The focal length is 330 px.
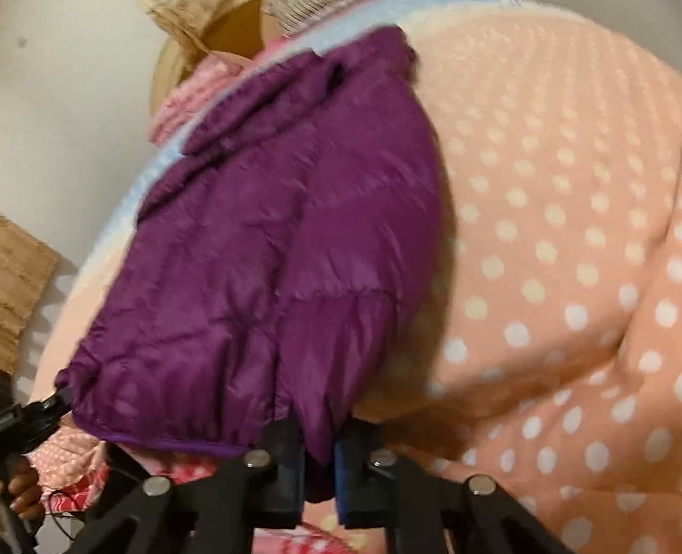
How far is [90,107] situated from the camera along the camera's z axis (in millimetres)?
1523

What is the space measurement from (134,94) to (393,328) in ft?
7.711

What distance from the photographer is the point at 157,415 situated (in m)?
0.145

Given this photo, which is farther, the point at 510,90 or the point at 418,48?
the point at 418,48

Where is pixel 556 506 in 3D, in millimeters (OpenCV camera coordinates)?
(78, 75, 71)

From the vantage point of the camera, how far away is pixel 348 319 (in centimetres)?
10.4

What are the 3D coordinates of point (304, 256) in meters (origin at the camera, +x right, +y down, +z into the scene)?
(-0.015, -0.009, 0.135)

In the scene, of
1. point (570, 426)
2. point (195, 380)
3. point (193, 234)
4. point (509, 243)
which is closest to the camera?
point (570, 426)

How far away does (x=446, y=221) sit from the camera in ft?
0.442

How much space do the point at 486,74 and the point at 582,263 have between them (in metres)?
0.163

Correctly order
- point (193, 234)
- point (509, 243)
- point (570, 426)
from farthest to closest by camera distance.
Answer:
point (193, 234), point (509, 243), point (570, 426)

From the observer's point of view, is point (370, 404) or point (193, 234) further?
point (193, 234)

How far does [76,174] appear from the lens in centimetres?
163.4

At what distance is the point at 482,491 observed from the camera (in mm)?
61

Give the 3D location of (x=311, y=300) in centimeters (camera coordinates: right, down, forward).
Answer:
(-1.1, 0.9, 12.0)

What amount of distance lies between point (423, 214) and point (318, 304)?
0.180 ft

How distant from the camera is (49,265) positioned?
133.6 cm

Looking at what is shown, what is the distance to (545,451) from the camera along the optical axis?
0.087 m

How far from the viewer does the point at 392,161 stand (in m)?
0.145

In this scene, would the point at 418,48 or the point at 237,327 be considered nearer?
the point at 237,327

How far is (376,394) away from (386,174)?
96 mm

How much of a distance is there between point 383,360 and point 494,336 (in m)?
0.041

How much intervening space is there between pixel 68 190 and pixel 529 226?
2482 mm
